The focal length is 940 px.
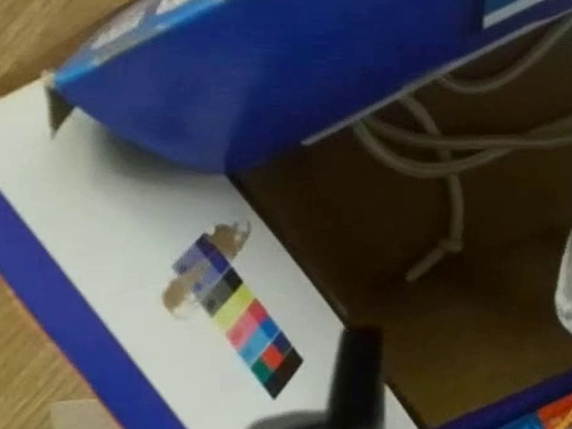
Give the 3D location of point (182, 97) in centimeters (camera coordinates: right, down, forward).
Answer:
(-2.0, -2.3, 19.2)

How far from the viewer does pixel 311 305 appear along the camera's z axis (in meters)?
0.245

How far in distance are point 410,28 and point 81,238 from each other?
0.081 m

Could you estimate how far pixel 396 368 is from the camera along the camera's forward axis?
0.348m

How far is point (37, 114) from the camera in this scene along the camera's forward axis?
20.2 centimetres

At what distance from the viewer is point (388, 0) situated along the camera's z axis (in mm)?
182

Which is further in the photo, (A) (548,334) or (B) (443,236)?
(B) (443,236)

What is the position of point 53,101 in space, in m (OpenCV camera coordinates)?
(-0.042, -0.020, 0.180)

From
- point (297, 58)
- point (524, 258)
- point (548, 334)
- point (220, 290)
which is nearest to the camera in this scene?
point (297, 58)

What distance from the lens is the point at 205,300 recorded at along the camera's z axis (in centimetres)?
22.1

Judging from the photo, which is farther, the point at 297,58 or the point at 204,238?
the point at 204,238

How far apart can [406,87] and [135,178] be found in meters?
0.071

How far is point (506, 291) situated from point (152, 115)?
0.219 m

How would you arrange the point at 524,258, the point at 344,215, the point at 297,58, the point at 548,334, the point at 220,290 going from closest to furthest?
the point at 297,58 → the point at 220,290 → the point at 548,334 → the point at 524,258 → the point at 344,215

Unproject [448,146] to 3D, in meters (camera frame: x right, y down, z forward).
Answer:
(0.071, -0.030, 0.405)

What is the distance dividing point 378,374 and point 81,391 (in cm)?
35.5

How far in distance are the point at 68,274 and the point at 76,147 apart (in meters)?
0.028

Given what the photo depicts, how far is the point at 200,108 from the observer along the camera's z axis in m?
0.200

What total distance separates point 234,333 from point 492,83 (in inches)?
8.53

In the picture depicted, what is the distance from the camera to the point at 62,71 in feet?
0.589

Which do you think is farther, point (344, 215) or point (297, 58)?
point (344, 215)

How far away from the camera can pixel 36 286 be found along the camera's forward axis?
195 mm

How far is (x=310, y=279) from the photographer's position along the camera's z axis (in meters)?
0.250
